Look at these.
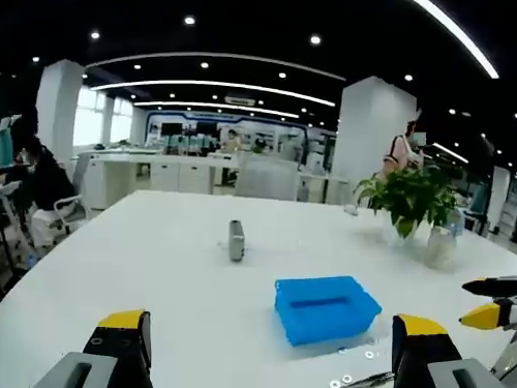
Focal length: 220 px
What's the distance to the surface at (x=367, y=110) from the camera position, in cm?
323.5 cm
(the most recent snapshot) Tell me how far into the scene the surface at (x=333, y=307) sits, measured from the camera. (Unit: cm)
36.6 cm
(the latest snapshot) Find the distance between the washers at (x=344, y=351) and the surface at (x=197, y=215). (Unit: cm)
67.9 cm
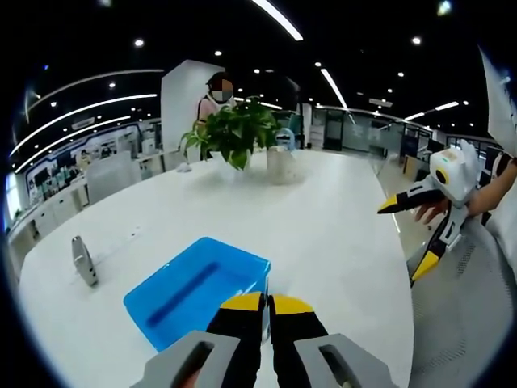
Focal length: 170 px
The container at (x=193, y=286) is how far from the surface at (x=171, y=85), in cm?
419.6 cm
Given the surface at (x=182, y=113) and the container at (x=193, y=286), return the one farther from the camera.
the surface at (x=182, y=113)
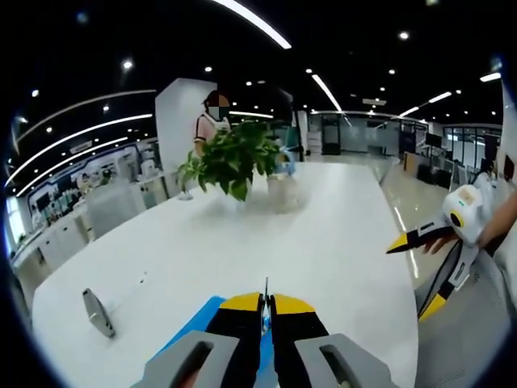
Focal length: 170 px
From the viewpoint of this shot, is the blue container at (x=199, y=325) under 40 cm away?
yes
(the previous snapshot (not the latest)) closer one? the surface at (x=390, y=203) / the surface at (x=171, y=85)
the surface at (x=390, y=203)
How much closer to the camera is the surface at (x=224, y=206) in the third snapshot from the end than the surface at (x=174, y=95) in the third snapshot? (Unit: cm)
156.8 cm
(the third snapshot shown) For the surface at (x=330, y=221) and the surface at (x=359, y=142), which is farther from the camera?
the surface at (x=359, y=142)
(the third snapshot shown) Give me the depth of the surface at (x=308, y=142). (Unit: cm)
540.8 cm
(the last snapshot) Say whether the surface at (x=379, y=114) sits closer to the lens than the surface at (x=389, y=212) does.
no
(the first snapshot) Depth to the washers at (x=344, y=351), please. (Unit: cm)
25.9 cm
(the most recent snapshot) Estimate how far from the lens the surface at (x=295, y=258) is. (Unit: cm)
38.4 cm
